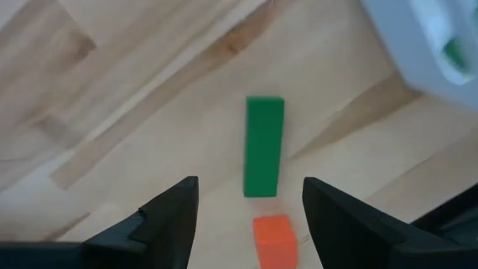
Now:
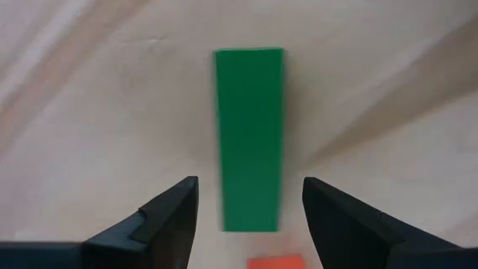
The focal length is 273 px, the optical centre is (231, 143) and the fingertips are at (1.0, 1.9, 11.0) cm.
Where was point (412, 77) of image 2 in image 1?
[352, 109]
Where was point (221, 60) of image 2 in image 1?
[251, 105]
